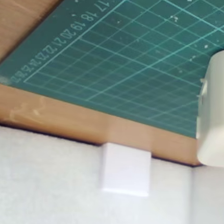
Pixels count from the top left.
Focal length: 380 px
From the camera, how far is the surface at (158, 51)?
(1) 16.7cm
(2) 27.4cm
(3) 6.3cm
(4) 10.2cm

(2) 27.4cm

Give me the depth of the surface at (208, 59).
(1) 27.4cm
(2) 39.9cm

(1) 27.4cm

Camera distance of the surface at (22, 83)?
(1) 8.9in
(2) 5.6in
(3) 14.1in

(3) 14.1in

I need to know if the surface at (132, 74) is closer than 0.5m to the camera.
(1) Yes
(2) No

(1) Yes

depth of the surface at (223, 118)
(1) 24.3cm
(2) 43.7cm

(1) 24.3cm

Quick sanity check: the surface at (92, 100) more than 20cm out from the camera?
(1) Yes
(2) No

(1) Yes

